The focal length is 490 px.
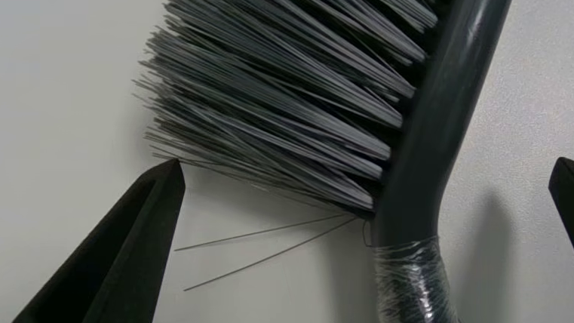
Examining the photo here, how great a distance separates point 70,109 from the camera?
0.523 feet

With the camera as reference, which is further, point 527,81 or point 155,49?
point 527,81

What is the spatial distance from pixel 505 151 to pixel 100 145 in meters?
0.12

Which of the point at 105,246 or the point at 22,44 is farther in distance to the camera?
the point at 22,44

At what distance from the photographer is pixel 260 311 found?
0.14 m

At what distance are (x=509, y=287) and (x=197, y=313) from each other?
0.09m

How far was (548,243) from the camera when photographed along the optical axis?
0.14m

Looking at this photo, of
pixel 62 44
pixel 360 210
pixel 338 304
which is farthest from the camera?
pixel 62 44

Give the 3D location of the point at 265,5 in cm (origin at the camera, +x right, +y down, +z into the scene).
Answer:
(-0.4, -3.5, 11.5)

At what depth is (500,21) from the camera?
0.351 feet

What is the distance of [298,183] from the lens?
0.12m

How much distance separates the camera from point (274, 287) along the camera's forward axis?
0.472 feet

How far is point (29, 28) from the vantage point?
0.17 m

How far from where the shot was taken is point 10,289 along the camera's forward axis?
15.2 cm

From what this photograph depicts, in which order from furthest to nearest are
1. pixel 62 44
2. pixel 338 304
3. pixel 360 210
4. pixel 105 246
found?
pixel 62 44 → pixel 338 304 → pixel 360 210 → pixel 105 246

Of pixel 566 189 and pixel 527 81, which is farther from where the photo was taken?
pixel 527 81

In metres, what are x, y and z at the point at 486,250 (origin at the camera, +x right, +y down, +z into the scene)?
(0.060, 0.027, 0.139)

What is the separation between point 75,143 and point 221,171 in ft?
0.15

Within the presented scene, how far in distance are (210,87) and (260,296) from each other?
0.06 metres

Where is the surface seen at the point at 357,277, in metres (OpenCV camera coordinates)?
(0.021, 0.035, 0.142)

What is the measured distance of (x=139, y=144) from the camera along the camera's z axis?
15.5 cm

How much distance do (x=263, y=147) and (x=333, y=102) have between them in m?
0.02

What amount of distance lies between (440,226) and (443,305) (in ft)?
0.12
